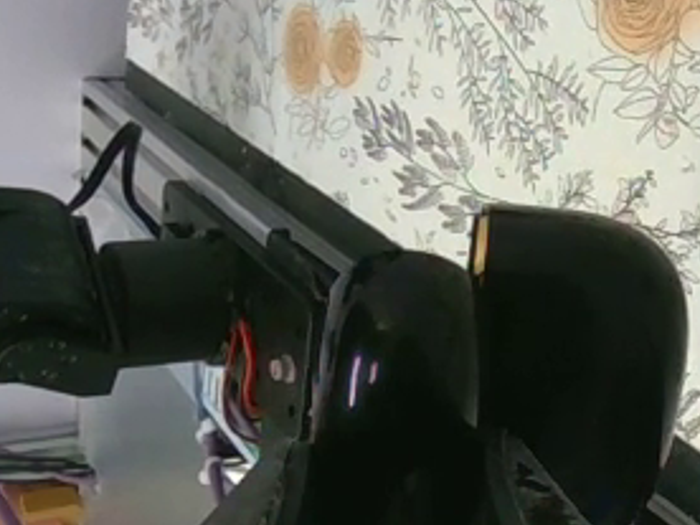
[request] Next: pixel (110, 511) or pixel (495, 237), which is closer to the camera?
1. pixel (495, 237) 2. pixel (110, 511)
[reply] 1
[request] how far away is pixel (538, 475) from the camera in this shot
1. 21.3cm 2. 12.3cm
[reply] 2
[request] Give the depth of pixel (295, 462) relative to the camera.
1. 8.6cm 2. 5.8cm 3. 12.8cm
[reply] 3
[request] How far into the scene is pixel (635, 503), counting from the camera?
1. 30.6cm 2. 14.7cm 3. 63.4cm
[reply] 2
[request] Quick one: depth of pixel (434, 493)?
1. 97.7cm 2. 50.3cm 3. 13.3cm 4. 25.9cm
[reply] 3
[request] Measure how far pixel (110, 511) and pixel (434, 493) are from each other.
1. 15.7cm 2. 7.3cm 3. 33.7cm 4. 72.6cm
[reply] 4
